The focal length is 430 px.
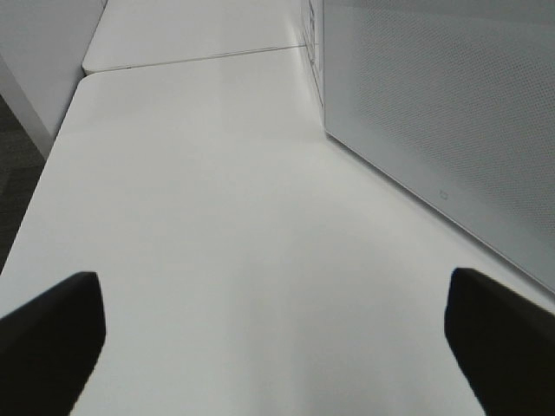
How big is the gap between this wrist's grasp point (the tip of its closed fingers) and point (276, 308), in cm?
27.8

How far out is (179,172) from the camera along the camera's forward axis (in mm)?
523

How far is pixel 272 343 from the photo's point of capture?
1.202 ft

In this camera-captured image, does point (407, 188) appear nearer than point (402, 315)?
No

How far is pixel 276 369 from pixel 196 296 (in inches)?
4.04

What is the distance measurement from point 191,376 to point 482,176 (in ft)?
0.960

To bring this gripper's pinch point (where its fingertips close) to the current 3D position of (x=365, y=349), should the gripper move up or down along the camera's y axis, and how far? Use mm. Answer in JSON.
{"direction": "down", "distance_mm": 101}

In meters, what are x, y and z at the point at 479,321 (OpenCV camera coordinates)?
(0.050, 0.032, 0.105)

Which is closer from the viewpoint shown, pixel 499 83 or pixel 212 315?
pixel 499 83

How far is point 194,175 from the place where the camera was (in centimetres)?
51.7

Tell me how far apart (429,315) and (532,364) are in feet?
0.997

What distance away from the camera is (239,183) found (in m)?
0.500

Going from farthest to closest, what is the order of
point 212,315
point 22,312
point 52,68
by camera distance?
point 52,68
point 212,315
point 22,312

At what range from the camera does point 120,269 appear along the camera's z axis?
1.427ft

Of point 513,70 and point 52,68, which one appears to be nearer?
point 513,70

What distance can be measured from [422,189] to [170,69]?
446mm

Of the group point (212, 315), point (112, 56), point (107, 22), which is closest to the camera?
point (212, 315)

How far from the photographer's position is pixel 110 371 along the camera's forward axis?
364mm

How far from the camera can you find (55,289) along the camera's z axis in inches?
4.08

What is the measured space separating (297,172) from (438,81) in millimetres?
200

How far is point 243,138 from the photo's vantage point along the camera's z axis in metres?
0.555

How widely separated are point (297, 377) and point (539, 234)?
8.78 inches

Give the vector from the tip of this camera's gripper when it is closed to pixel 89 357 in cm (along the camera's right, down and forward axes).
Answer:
(-4.8, 1.2, -0.9)

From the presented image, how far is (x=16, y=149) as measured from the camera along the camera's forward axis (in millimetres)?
1715

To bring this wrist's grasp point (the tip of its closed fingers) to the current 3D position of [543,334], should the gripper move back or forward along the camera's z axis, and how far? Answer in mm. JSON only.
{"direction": "back", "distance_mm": 37}

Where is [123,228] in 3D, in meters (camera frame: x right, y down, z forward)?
(-0.167, 0.043, 0.472)

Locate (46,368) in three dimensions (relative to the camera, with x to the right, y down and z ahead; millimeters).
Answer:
(-49, 39, 93)
